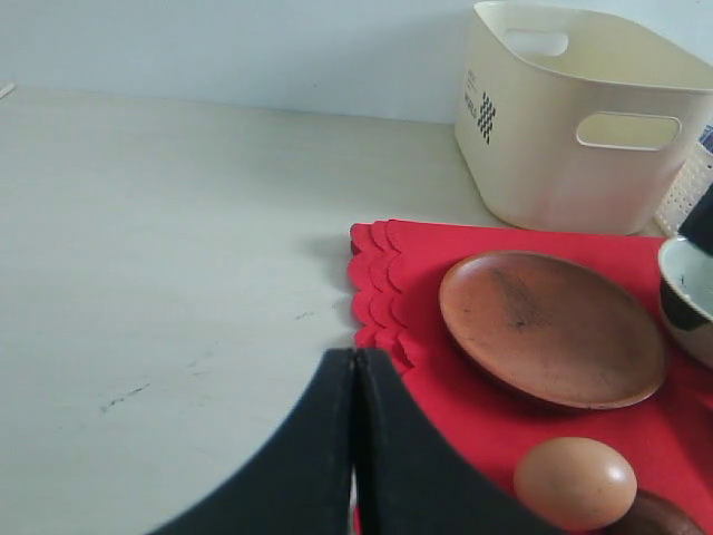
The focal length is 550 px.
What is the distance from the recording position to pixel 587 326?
37.6 cm

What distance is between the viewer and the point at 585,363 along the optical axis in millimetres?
350

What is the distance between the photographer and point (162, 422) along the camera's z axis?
11.85 inches

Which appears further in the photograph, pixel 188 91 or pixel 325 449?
pixel 188 91

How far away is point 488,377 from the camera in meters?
0.329

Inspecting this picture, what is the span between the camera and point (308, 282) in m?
0.405

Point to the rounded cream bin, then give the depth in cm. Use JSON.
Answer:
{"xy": [579, 124], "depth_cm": 41.6}

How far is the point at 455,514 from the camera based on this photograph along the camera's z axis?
0.203 ft

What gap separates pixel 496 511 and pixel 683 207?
0.508 metres

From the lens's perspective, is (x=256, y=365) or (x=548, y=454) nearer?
(x=548, y=454)

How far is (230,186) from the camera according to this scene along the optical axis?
0.504 meters

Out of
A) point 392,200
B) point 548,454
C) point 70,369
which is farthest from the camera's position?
point 392,200

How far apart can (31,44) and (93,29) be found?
0.244 ft

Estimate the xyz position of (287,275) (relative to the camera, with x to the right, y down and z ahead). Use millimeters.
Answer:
(-50, 25, 409)

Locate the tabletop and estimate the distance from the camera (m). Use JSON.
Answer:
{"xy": [168, 280], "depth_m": 0.394}

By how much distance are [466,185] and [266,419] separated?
32.6 centimetres

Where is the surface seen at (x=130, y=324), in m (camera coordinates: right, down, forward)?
(-0.144, 0.053, 0.357)

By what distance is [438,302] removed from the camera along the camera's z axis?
1.260ft

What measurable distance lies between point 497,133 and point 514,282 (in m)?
0.147
